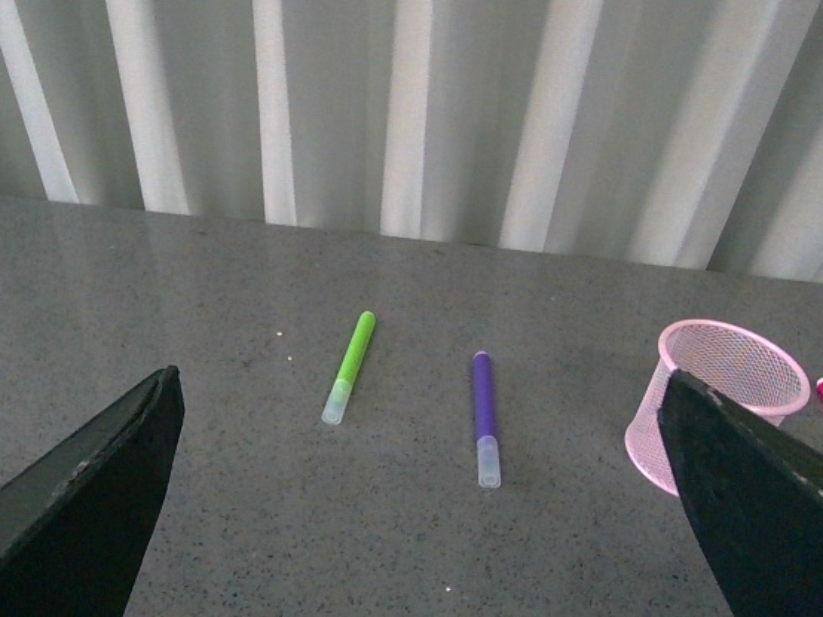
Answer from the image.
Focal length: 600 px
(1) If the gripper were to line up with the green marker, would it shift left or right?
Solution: Left.
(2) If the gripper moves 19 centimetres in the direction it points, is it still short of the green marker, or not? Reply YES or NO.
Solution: YES.
